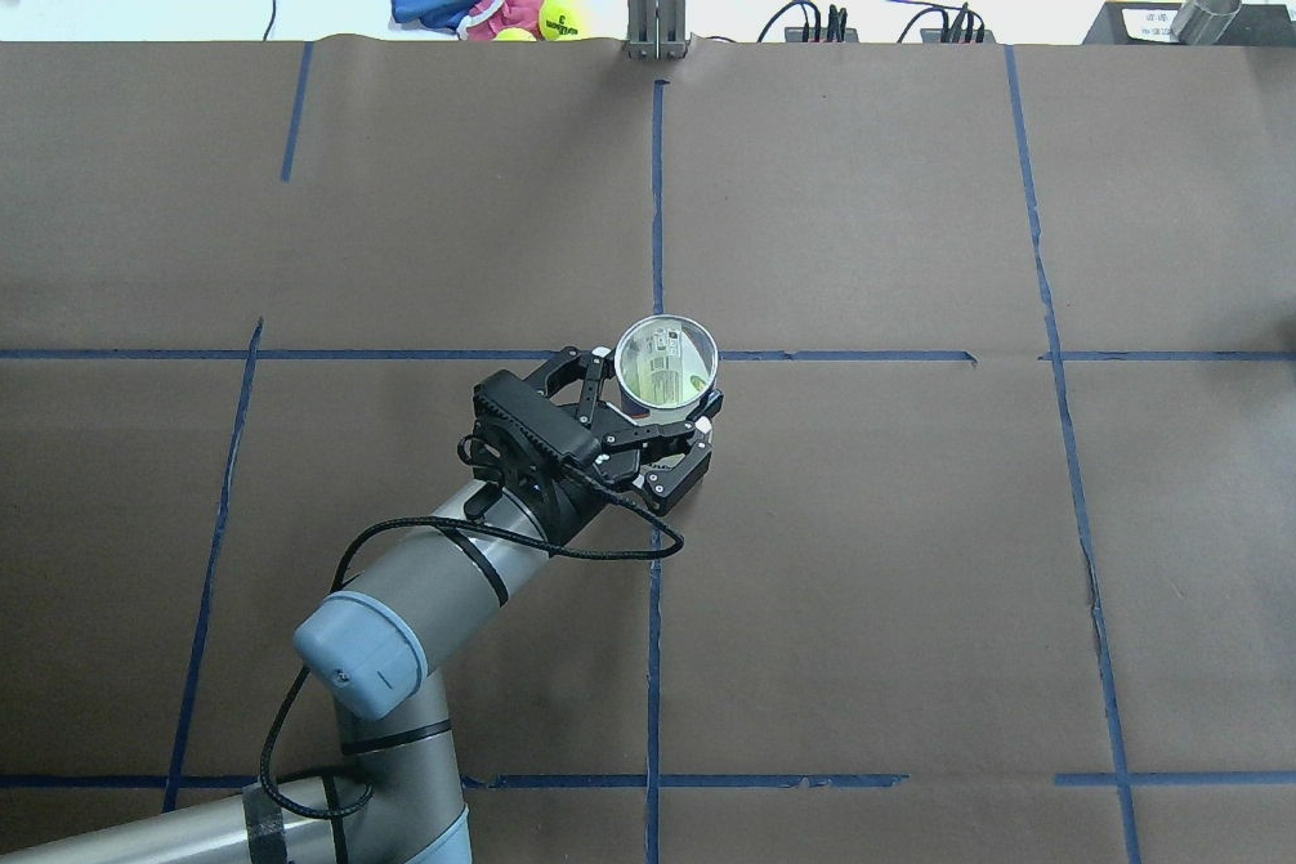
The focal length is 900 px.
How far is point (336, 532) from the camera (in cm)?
82.8
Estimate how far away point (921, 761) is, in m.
0.763
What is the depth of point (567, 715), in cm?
77.4
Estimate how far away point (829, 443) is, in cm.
86.3
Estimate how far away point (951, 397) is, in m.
0.886
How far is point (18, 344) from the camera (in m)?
0.894
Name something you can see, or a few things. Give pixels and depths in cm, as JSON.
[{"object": "small metal cup", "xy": [1193, 26], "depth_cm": 107.8}, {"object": "spare tennis ball on desk", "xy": [557, 19], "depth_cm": 112.0}, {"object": "aluminium frame post", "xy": [656, 31], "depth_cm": 99.3}]
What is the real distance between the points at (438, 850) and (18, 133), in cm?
92.1
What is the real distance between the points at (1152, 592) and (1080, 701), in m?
0.125
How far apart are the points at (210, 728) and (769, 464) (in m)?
0.542
